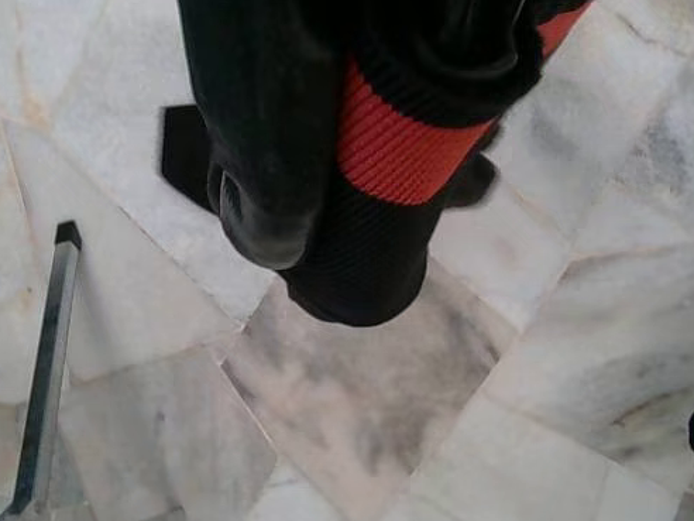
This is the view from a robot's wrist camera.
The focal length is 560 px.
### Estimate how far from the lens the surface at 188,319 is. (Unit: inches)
27.1

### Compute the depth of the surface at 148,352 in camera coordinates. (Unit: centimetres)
69.3

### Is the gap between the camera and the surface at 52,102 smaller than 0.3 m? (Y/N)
N

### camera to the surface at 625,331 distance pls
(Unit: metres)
0.730

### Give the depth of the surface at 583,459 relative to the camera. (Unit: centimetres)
77.3

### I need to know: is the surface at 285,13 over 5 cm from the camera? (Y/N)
Y

